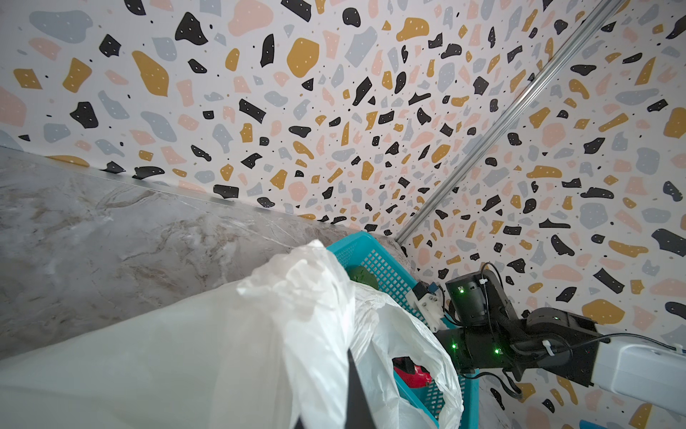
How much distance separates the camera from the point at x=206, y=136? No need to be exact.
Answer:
48 cm
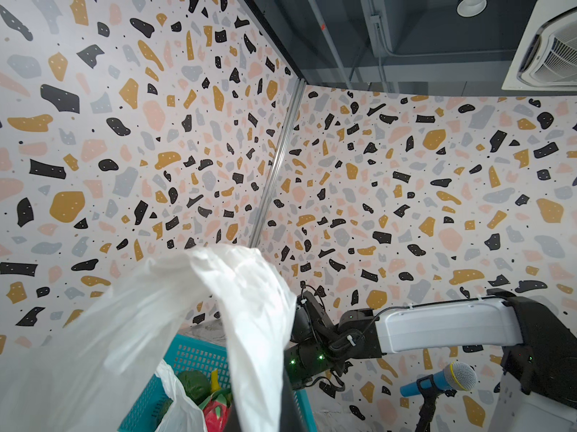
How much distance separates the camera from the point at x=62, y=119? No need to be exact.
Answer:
42 cm
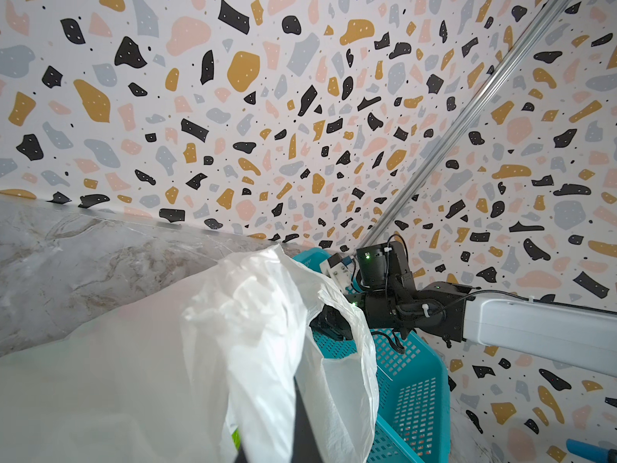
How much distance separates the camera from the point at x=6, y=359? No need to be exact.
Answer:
24 cm
